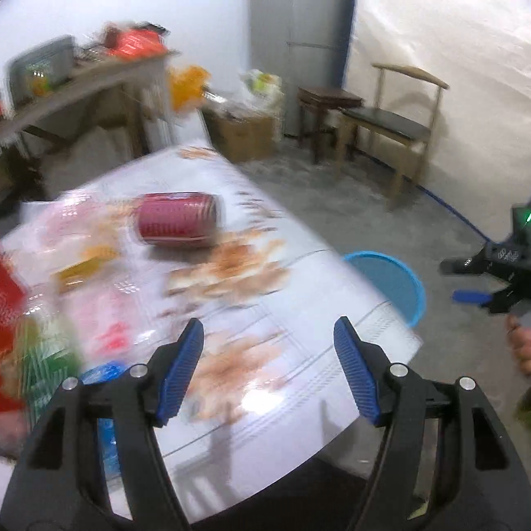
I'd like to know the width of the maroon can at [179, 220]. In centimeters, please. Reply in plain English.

The maroon can at [179, 220] measures 6.0 cm across.

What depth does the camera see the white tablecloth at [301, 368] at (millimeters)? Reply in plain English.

The distance from the camera to the white tablecloth at [301, 368] is 195 mm.

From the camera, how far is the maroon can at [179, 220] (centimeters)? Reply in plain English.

Relative to the camera, the maroon can at [179, 220] sits at a depth of 24.9 cm.

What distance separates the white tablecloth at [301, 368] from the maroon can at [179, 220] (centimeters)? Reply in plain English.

The Euclidean distance from the white tablecloth at [301, 368] to the maroon can at [179, 220] measures 18.7 cm.

